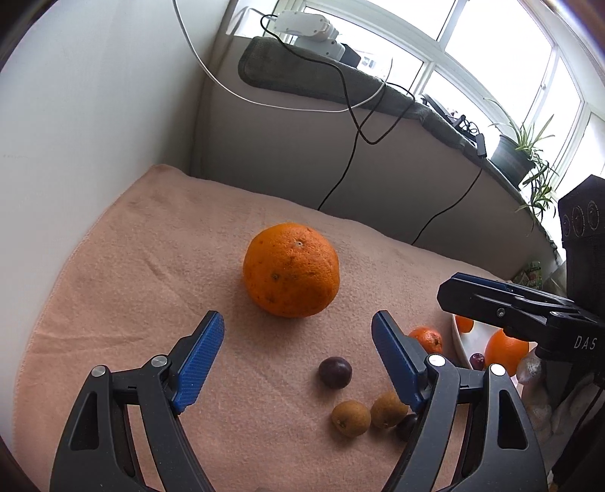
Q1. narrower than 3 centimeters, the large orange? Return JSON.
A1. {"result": false}

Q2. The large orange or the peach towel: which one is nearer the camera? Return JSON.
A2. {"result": "large orange"}

